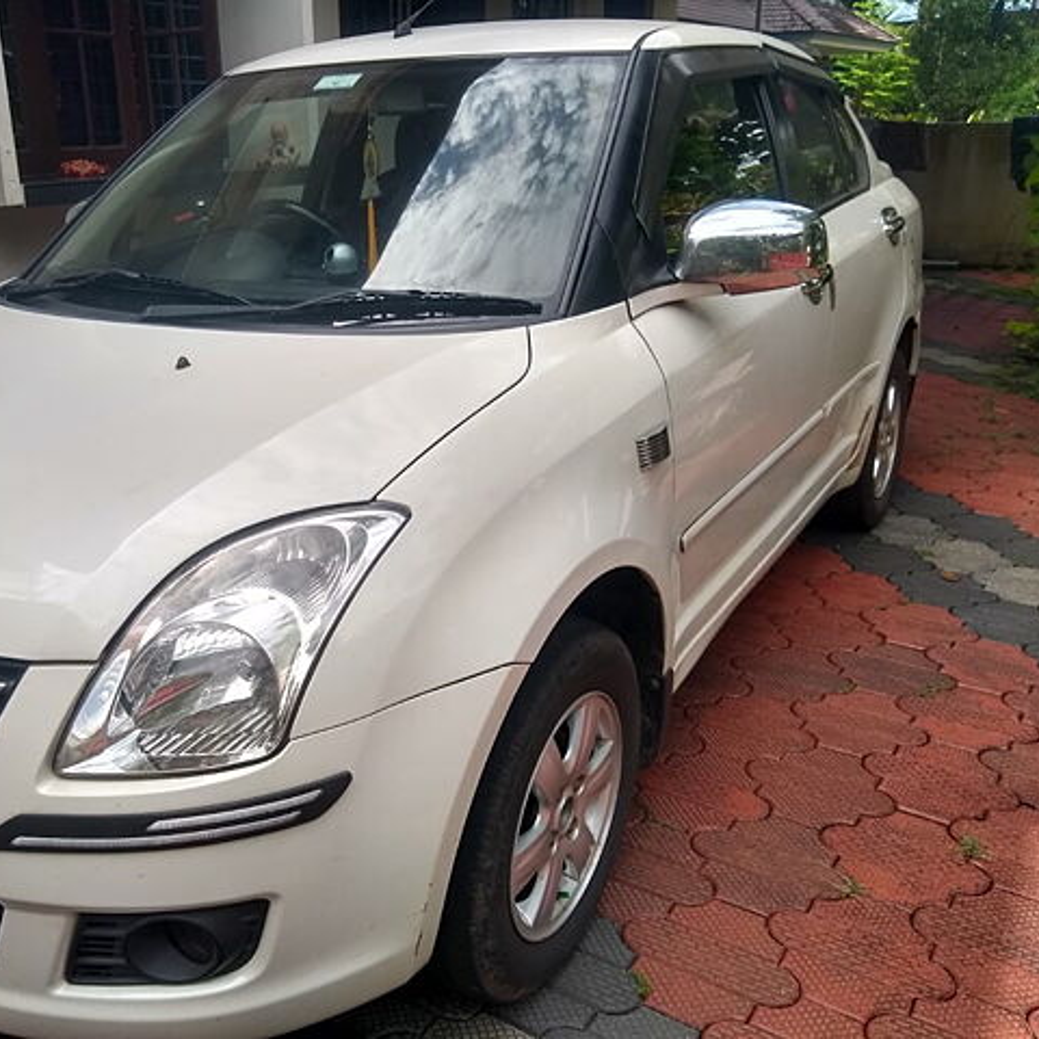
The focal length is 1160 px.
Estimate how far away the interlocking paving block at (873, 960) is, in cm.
223.6
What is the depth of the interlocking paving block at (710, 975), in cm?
219.3
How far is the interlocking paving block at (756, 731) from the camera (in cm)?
307.2
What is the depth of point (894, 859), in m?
2.52
